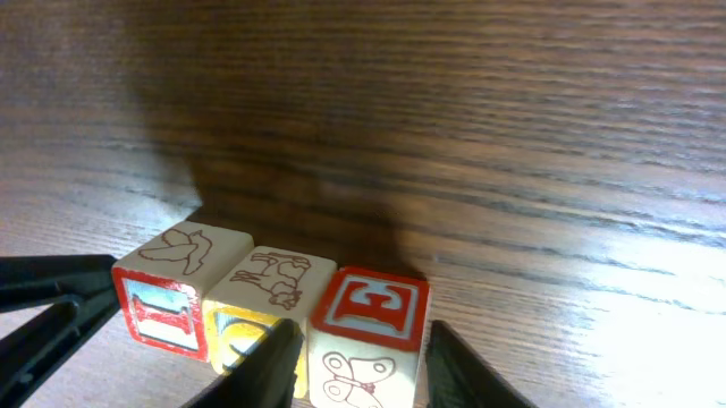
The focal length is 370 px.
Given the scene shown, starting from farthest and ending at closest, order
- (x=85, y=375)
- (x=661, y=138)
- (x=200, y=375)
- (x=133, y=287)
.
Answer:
(x=85, y=375)
(x=200, y=375)
(x=133, y=287)
(x=661, y=138)

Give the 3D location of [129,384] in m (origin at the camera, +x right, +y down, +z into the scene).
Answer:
(-0.119, 0.095, 0.189)

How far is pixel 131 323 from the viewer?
0.371 ft

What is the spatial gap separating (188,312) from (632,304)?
123 millimetres

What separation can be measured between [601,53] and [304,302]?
0.09 m

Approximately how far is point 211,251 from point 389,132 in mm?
65

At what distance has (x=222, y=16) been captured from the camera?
0.326 feet

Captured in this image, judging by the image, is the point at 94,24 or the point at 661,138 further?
the point at 94,24

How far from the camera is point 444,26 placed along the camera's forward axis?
86 millimetres

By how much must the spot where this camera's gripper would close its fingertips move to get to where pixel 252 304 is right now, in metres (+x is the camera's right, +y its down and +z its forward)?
(-0.028, -0.008, 0.002)

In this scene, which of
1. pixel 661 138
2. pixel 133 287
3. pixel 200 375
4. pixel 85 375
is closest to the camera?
pixel 661 138

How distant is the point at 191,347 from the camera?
110 mm

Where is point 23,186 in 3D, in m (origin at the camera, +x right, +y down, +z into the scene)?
(-0.138, -0.007, 0.150)

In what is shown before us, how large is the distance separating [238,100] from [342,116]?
3.2 cm

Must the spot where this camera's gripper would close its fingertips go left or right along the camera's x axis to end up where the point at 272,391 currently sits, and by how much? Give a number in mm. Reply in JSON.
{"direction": "left", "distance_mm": 16}

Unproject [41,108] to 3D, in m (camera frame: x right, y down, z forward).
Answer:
(-0.114, -0.034, 0.131)

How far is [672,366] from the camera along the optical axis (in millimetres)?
104

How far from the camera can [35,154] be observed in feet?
0.46

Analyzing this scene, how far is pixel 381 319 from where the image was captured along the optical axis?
9.5 cm

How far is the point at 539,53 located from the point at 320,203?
7.0cm

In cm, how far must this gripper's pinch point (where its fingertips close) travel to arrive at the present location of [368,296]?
1.2

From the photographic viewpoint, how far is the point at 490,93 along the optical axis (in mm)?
89

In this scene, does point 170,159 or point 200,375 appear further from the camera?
point 200,375

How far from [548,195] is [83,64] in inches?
5.78

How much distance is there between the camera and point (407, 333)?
92 mm

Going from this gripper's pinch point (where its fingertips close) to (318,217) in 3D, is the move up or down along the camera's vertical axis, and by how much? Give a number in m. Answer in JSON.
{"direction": "up", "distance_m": 0.030}
